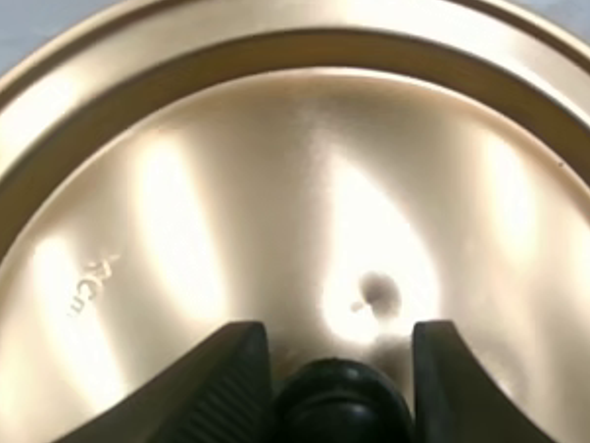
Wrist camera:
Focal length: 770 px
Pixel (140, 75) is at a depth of 0.16 m.
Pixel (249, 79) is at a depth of 0.16 m.
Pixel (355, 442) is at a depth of 0.12 m.
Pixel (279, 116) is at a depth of 0.16 m.
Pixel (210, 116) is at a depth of 0.16 m.
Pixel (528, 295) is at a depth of 0.15 m.
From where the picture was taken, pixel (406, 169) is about 0.16 m away.
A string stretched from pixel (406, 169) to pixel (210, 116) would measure 0.04 m.
